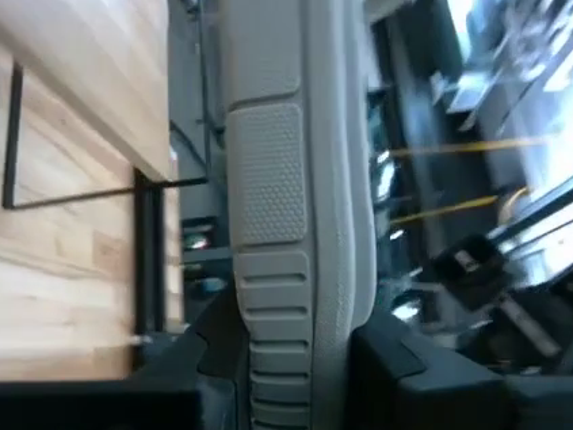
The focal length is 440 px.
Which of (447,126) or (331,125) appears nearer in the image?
(331,125)

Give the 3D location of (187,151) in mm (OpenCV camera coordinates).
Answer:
(-834, -532, 3616)

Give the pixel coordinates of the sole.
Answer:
[279, 326]

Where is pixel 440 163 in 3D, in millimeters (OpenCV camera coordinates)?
(1592, -536, 4750)

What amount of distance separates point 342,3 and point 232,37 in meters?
0.018

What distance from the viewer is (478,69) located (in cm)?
421.1

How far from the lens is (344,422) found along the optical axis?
8.0cm

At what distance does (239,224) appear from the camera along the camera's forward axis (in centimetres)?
7.4

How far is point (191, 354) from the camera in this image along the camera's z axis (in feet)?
0.210

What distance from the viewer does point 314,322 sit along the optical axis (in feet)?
0.250

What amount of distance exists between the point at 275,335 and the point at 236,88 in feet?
0.138

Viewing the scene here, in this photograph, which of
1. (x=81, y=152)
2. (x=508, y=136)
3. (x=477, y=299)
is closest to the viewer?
(x=477, y=299)

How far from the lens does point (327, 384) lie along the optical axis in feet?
0.255

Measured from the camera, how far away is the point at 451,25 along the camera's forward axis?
14.335ft

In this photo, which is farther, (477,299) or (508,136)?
(508,136)

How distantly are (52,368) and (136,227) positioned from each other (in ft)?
0.852

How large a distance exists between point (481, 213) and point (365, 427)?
16.016 feet

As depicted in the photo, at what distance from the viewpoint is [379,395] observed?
0.065m
